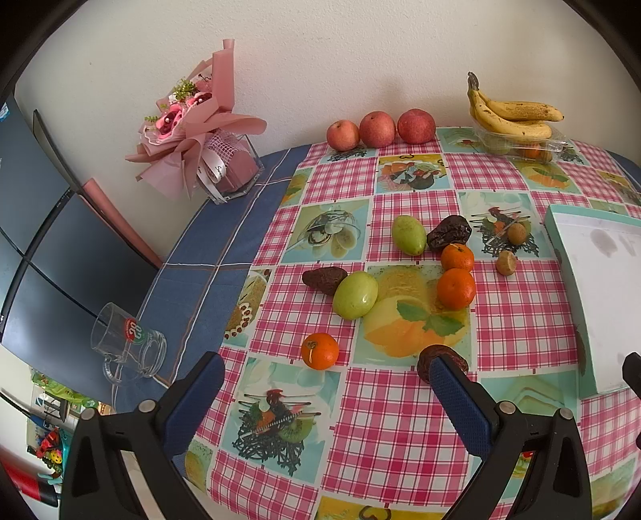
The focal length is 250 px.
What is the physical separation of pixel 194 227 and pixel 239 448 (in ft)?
1.59

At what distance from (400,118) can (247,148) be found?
34.2cm

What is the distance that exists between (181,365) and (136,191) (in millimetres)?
1096

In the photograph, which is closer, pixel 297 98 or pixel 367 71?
pixel 367 71

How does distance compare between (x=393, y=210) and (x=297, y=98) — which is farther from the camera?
(x=297, y=98)

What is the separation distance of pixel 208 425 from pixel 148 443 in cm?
23.8

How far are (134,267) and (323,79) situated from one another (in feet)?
4.23

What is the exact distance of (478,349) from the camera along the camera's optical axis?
0.19 metres

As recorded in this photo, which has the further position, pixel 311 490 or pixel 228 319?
pixel 228 319

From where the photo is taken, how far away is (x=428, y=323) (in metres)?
0.22

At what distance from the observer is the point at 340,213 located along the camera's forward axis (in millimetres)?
354

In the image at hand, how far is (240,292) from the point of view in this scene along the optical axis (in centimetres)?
33.6

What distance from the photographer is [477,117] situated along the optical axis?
0.29 meters

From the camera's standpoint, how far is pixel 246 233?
1.359ft

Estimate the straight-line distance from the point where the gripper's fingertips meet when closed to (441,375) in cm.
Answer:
6.4

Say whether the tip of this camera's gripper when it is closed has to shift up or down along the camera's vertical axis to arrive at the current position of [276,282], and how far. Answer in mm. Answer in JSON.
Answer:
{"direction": "up", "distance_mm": 34}

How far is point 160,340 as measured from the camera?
0.33 m

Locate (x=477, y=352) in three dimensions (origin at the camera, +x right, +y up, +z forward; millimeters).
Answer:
(141, -65, 188)

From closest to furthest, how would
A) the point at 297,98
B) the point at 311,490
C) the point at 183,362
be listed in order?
the point at 311,490, the point at 183,362, the point at 297,98

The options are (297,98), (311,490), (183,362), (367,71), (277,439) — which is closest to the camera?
(311,490)

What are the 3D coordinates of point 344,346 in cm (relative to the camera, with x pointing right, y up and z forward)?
(2.0, -6.5, 24.1)

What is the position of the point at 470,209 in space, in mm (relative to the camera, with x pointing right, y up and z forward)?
(195, 97, 278)

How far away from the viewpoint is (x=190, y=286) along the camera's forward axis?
38.9 cm

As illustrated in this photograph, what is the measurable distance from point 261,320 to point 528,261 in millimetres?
332

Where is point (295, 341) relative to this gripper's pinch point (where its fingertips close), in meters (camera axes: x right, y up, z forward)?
(-0.032, -0.030, 0.132)

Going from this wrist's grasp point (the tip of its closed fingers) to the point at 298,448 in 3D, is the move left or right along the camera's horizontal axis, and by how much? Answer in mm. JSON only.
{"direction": "left", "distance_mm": 24}

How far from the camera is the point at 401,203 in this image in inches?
12.81
